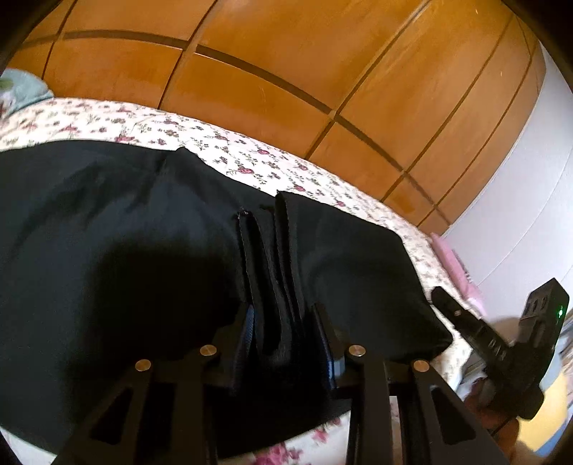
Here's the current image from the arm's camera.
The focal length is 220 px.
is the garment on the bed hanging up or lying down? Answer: It's lying down, with part of it bunched or folded over.
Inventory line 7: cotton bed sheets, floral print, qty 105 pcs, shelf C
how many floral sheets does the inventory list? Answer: 105 pcs
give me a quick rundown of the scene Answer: Black clothing is lying on a bed with a white floral sheet. A brown paneled headboard runs behind it, and the edge of a pale bluish item shows at the far left. Black gripper parts are visible along the bottom and right.
Tell me by how much the floral bed at x=250, y=164 is farther from the camera than the black fabric pants at x=106, y=250. (in inches) Return JSON. Answer: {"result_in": 9.0}
Does the surface at x=203, y=171 appear closer to the camera than the surface at x=326, y=348 in this picture? Return JSON. Answer: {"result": false}
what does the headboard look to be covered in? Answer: It looks like padded leather or faux leather.
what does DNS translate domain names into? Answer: IP addresses
